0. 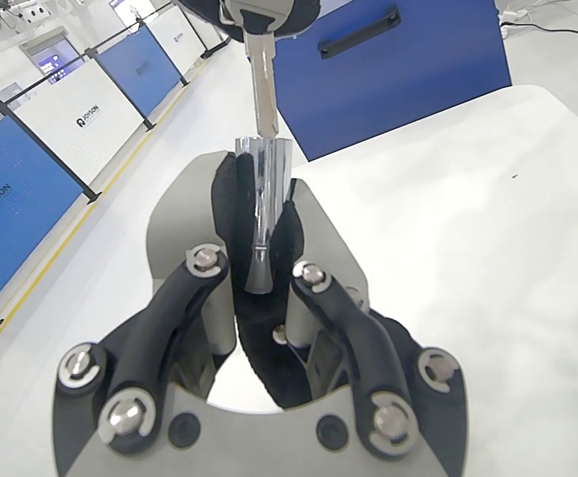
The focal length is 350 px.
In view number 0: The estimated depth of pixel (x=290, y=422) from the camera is 0.066 m.
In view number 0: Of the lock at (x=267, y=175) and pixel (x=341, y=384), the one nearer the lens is pixel (x=341, y=384).
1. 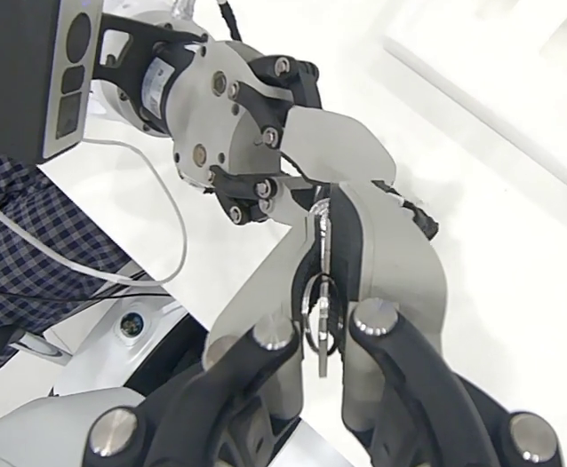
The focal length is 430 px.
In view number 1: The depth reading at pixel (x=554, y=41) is 0.373 m.
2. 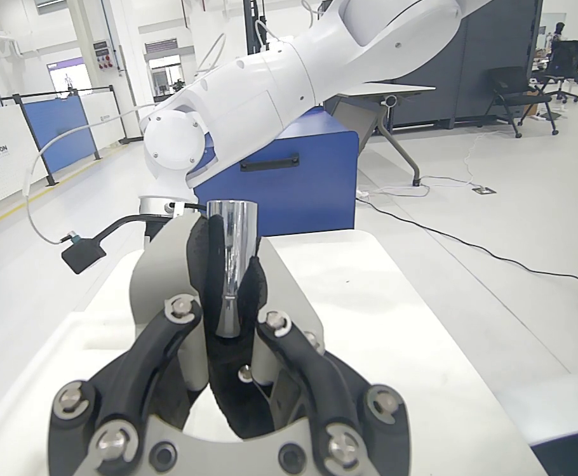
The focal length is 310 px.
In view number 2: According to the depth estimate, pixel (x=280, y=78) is 0.359 m from the camera.
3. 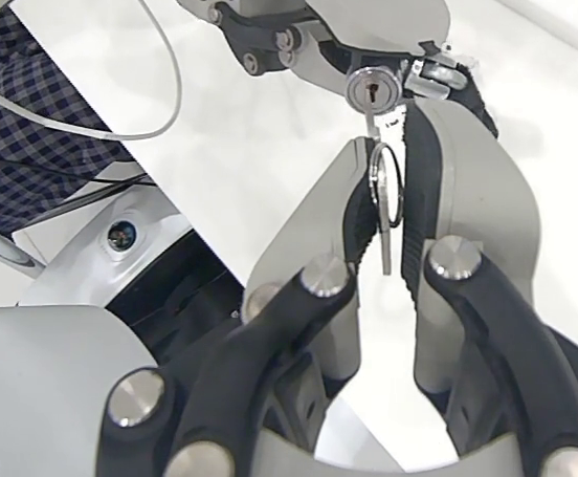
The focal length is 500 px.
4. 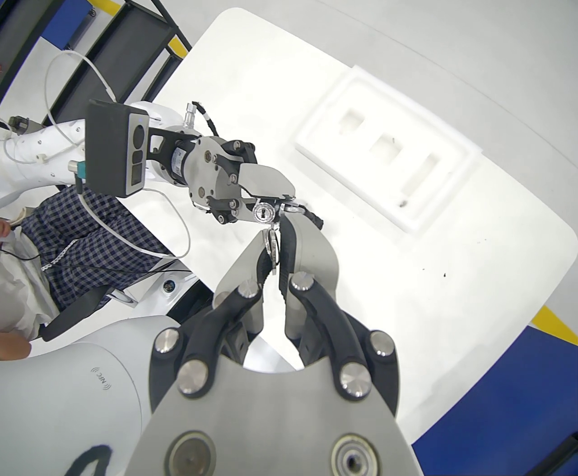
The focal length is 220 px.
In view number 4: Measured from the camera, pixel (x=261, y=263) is 0.105 m away.
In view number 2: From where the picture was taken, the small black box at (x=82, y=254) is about 0.315 m away.
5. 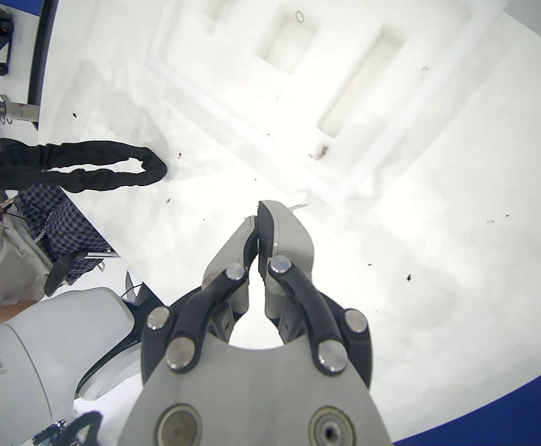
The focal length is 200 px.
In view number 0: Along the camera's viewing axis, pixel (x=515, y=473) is 0.256 m out.
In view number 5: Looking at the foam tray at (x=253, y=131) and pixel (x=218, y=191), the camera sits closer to the foam tray at (x=253, y=131).
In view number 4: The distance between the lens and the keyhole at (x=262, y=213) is 0.188 m.
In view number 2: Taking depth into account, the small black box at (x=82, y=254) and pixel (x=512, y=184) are 2.986 m apart.
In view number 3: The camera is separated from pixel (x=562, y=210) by 0.395 m.
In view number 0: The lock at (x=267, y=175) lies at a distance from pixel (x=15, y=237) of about 3.469 m.
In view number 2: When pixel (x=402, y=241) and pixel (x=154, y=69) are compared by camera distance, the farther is pixel (x=154, y=69).
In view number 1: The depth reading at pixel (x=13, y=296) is 0.691 m.
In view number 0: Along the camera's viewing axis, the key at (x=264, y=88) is 0.115 m out.
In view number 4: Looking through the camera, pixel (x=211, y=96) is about 0.532 m away.
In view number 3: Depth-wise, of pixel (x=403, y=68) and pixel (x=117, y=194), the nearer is pixel (x=403, y=68).
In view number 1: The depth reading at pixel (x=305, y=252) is 0.112 m.
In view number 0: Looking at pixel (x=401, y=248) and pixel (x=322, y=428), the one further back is pixel (x=401, y=248).
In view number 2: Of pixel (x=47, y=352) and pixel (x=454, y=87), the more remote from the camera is pixel (x=454, y=87).
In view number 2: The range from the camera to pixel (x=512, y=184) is 2.565 m.
